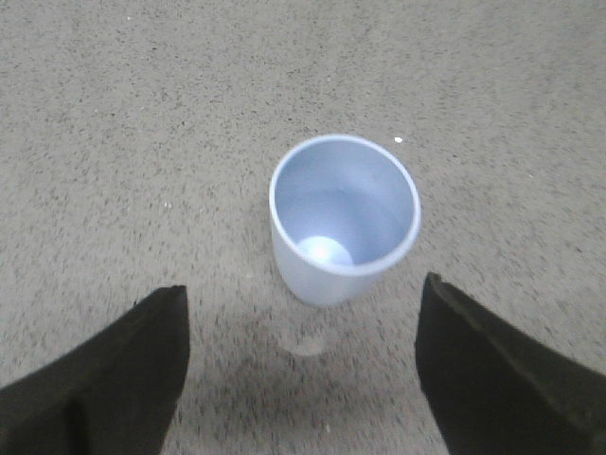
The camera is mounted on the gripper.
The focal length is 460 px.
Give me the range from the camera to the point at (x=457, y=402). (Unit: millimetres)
94

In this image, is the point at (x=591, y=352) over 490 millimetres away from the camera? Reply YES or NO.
NO

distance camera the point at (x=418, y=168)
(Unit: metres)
0.376

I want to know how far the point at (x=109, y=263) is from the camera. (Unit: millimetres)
316

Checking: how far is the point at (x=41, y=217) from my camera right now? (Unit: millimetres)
327

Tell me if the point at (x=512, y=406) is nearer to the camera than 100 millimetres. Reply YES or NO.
YES

